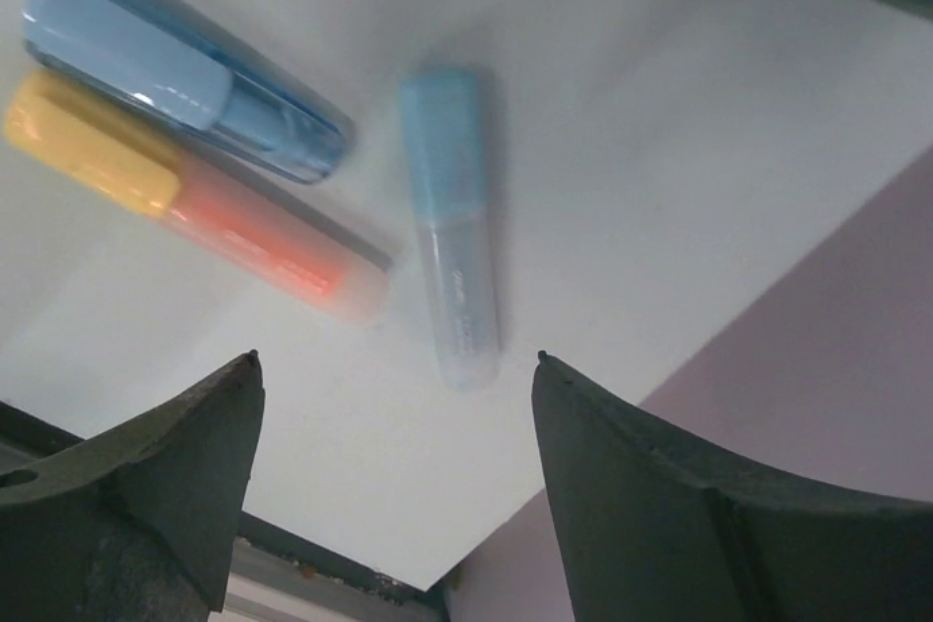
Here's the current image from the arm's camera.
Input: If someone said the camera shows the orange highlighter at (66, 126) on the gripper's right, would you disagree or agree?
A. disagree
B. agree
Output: A
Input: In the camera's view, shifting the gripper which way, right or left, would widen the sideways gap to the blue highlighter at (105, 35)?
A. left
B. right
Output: B
